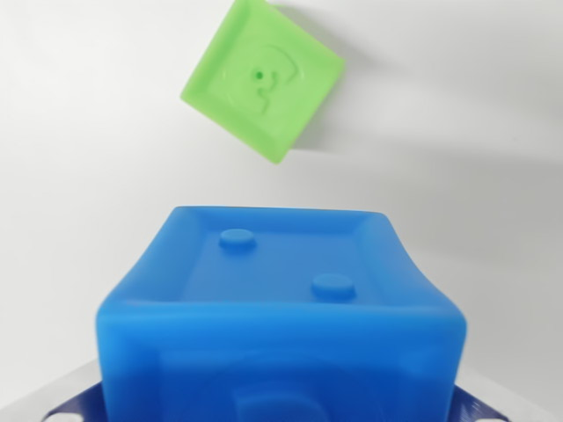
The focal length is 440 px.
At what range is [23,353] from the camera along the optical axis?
0.976 ft

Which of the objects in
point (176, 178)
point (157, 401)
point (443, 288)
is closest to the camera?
point (157, 401)

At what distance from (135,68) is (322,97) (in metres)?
0.11

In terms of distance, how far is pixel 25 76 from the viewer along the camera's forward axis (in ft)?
0.81

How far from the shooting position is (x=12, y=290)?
11.22 inches

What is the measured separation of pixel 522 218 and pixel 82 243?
269 millimetres

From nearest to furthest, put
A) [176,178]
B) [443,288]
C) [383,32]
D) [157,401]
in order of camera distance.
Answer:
1. [157,401]
2. [383,32]
3. [176,178]
4. [443,288]

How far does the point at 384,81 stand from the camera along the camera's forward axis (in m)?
0.25

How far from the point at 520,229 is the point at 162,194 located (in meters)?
0.22

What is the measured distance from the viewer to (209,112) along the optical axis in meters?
0.20

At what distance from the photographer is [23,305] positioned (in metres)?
0.29

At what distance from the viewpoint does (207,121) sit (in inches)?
10.07

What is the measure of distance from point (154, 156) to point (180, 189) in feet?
0.08

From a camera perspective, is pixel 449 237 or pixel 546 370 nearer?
pixel 449 237

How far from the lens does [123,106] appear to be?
0.25 m

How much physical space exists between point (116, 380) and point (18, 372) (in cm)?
28.7

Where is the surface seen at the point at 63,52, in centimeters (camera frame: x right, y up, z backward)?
(-12.2, 8.8, -24.5)

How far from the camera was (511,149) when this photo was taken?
0.26 meters

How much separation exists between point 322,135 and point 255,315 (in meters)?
0.20

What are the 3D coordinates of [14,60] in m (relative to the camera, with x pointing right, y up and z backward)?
(-0.150, 0.084, -0.246)

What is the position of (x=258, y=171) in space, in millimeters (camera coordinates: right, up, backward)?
(-18, 24, -264)
